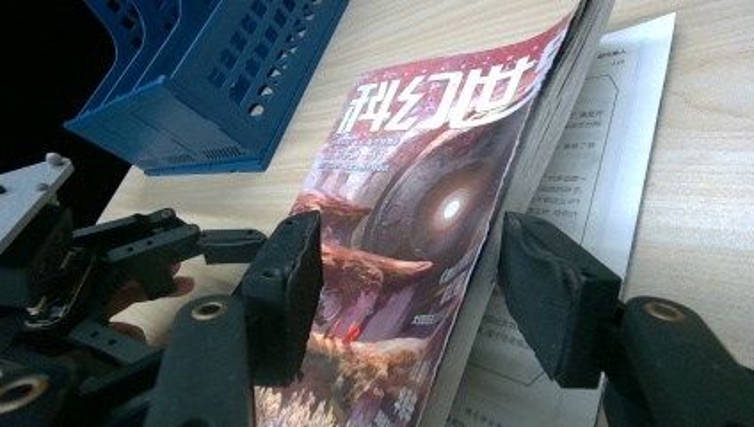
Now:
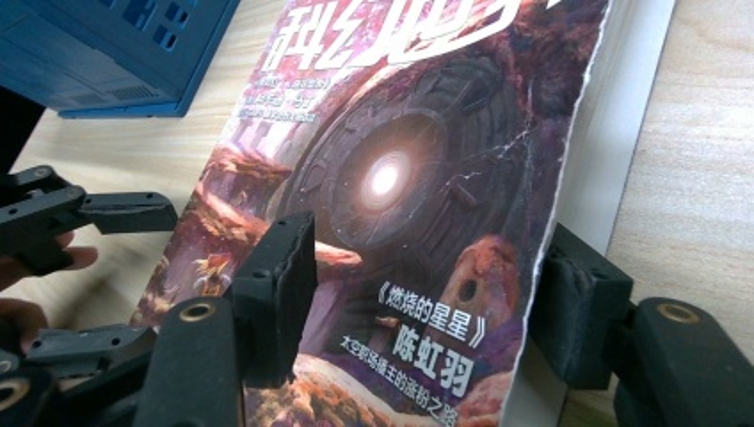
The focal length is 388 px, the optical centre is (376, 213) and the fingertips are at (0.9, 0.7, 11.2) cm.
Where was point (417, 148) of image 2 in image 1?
[475, 184]
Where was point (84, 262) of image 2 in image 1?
[184, 289]
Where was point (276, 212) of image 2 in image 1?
[361, 241]
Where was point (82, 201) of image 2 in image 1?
[199, 236]
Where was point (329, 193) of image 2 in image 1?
[408, 225]
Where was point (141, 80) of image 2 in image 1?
[235, 142]
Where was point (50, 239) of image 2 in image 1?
[166, 267]
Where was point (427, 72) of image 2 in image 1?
[483, 133]
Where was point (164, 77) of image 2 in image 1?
[253, 139]
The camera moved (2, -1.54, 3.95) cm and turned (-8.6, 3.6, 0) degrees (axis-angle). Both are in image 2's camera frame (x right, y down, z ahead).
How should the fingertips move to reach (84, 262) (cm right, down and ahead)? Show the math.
In image 1: (184, 289)
Lens distortion: small
Corrected for the turn = (184, 289) rotated by (8.6, -3.6, 0) degrees = (156, 231)
Disparity in x = 156 - 84 = 72 px
Pixels from centre = 156 - 376 = -220 px
Depth = (focal length * move right - pixels from centre * move ahead) / disparity = (388 * 2 - (-220) * 3.95) / 72 = (776 - (-869)) / 72 = 1645 / 72 = 22.8 cm
Right of the camera ~ -17.4 cm
Down from the camera ~ 2.9 cm
From the fingertips = (right, down, depth) - fingertips = (-17.4, 2.9, 22.8) - (0.9, 0.7, 11.2) = (-18.3, 2.2, 11.6) cm
Between the fingers? no
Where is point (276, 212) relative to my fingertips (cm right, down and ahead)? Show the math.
In image 1: (361, 241)
Lens distortion: small
Corrected for the turn = (361, 241) rotated by (8.6, -3.6, 0) degrees = (336, 183)
Disparity in x = 336 - 276 = 60 px
Pixels from centre = 336 - 376 = -40 px
Depth = (focal length * move right - pixels from centre * move ahead) / disparity = (388 * 2 - (-40) * 3.95) / 60 = (776 - (-158)) / 60 = 934 / 60 = 15.6 cm
Right of the camera = (x - centre x) * depth / focal length = (276 - 376) * 15.6 / 388 = -4.0 cm
Down from the camera = (y - centre y) * depth / focal length = (212 - 213) * 15.6 / 388 = 0.0 cm
From the fingertips = (right, down, depth) - fingertips = (-4.0, 0.0, 15.6) - (0.9, 0.7, 11.2) = (-4.9, -0.7, 4.4) cm
Between the fingers? no
